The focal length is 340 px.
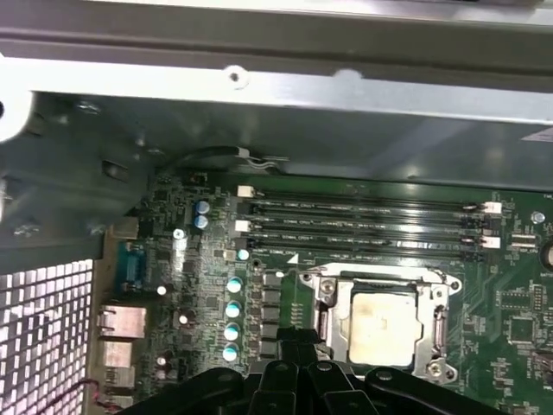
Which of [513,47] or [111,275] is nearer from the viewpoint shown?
[513,47]

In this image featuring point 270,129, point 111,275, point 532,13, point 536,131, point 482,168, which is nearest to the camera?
point 536,131

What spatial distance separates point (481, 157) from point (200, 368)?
19.8cm

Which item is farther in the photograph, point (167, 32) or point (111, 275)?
point (111, 275)

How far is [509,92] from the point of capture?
0.071 meters

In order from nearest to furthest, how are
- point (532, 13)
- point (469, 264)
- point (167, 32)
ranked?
point (167, 32)
point (469, 264)
point (532, 13)

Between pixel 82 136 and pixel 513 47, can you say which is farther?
pixel 82 136

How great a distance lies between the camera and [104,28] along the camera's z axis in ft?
0.228

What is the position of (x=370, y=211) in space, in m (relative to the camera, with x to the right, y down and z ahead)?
(0.061, 0.000, 0.220)

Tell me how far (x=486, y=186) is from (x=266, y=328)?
0.167m

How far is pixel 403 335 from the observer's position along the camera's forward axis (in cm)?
21.1

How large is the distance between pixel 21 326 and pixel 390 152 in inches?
6.66

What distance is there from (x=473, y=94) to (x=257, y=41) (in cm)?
4.6

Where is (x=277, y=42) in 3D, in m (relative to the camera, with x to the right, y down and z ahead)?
(0.000, -0.035, 0.070)

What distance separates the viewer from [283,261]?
220 mm

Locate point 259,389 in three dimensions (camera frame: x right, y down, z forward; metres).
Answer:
(-0.005, 0.050, 0.096)

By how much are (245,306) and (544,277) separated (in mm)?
196

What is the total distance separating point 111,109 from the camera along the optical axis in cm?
11.3

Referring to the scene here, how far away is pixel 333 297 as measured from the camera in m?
0.214

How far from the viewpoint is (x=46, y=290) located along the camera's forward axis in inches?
5.70

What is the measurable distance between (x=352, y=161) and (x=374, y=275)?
7.9cm

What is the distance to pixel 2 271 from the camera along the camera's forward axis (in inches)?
4.62

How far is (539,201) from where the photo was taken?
0.223 meters
